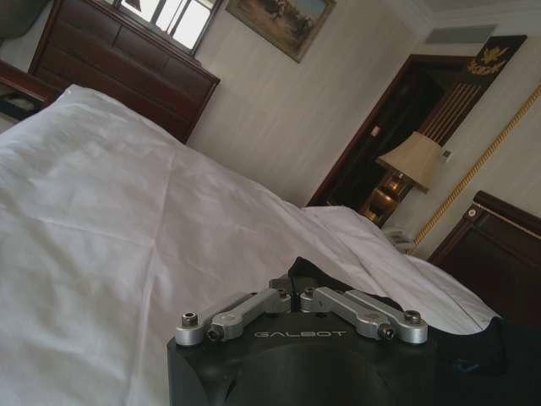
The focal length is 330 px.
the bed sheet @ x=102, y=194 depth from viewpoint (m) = 0.62
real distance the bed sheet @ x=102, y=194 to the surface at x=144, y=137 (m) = 0.47
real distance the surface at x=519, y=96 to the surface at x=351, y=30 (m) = 1.62
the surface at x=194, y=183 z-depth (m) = 0.96
